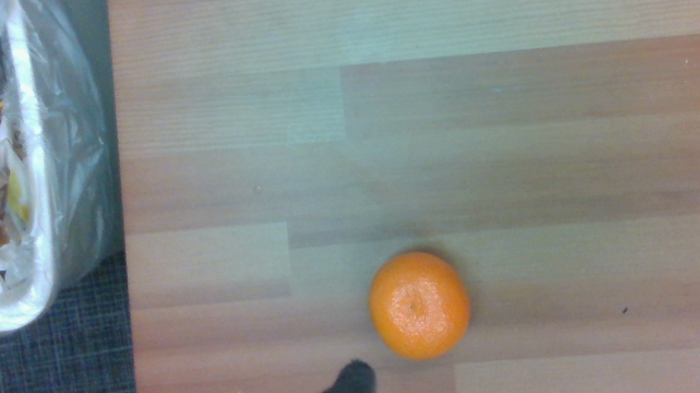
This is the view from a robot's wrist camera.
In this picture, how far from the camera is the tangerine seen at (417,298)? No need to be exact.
The camera is 0.39 m from the tangerine seen at (417,298).
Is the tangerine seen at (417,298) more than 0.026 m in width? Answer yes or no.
yes
